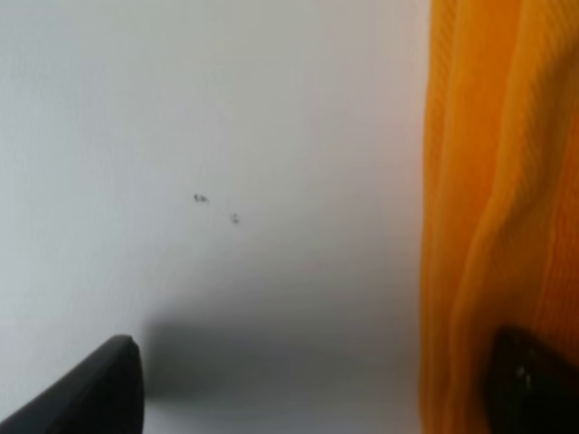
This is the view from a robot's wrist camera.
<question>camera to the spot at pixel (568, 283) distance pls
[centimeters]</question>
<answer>10.6 centimeters</answer>
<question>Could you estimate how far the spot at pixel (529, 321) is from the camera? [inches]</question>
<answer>4.3 inches</answer>
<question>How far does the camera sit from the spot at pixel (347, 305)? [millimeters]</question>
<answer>129 millimeters</answer>
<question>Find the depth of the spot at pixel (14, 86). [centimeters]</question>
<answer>12.1 centimeters</answer>
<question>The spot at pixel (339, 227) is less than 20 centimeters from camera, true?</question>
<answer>yes</answer>
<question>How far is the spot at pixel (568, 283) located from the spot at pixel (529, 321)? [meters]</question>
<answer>0.010 meters</answer>
